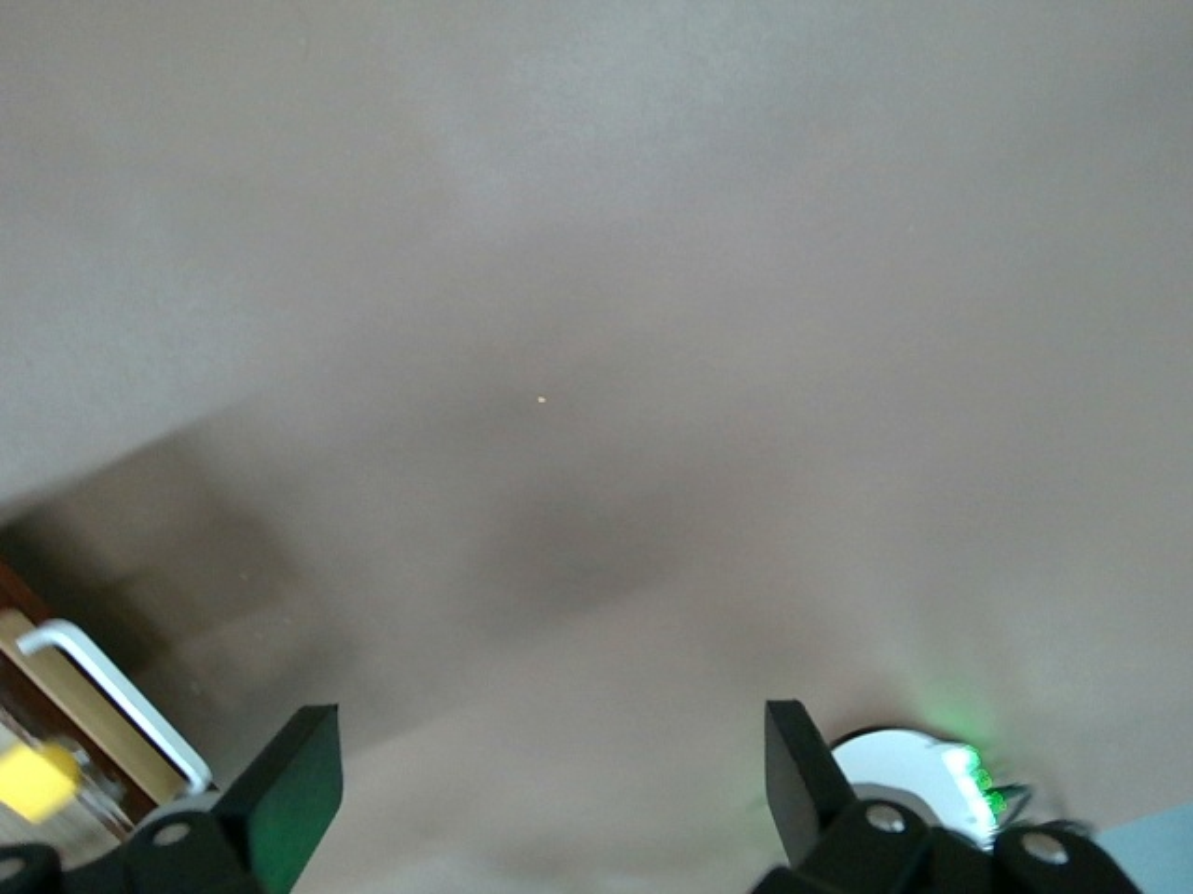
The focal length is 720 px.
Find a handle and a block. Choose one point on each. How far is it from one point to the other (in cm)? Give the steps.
Handle: pixel (112, 690), depth ≈ 49.9 cm
Block: pixel (38, 781), depth ≈ 49.2 cm
Difference in the image plane ≈ 7.5 cm
Depth difference = 49.9 - 49.2 = 0.7 cm
Straight-line distance = √(difference in the image plane² + depth difference²) = √(7.5² + 0.7²) = 7.5 cm
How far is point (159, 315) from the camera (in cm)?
55.0
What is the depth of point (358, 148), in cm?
51.0
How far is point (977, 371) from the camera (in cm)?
58.0
